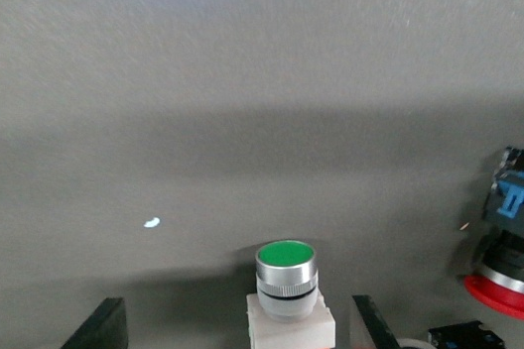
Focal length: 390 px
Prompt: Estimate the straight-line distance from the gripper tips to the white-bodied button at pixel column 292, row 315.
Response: 2.3 cm.

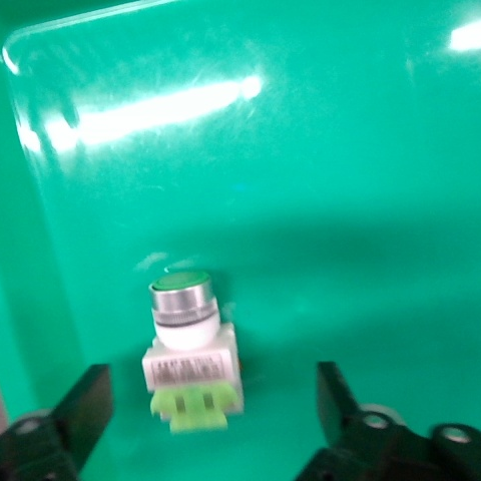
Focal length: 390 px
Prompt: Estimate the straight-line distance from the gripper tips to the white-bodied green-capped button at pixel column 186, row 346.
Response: 2.3 cm.

